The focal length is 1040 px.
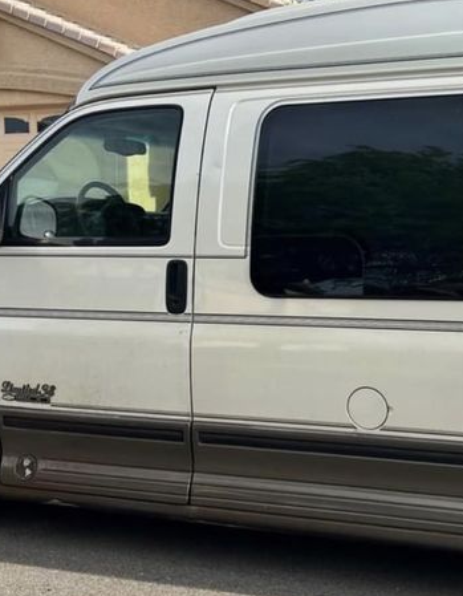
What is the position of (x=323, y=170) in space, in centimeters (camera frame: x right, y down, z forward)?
(40, -55, 450)

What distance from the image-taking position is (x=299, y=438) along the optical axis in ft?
14.7

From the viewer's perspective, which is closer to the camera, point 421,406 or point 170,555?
point 421,406

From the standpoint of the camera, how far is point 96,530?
551cm

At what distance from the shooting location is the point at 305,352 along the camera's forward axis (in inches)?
175

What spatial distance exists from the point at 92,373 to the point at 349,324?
1310mm

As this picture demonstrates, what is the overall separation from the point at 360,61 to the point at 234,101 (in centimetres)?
63

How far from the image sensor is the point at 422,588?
4.52m

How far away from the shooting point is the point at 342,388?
4.38 metres

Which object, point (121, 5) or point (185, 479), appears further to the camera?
point (121, 5)

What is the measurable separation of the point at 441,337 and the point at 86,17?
15850 millimetres

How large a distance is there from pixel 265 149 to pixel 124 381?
126 centimetres

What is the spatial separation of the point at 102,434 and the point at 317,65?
1.98 meters

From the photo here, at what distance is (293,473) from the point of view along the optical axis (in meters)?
4.54

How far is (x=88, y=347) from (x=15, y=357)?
0.44 m

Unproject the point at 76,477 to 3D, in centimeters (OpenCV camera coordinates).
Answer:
(-73, 85, 509)

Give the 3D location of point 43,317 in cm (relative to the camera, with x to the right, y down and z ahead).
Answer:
(-90, 9, 510)

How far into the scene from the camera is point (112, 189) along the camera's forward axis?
5012 millimetres

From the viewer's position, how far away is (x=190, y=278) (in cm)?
472

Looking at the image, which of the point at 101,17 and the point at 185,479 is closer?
the point at 185,479

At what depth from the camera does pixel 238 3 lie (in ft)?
55.2

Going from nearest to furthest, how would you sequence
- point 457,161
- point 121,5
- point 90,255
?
1. point 457,161
2. point 90,255
3. point 121,5

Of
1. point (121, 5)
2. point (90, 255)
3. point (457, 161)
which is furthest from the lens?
point (121, 5)
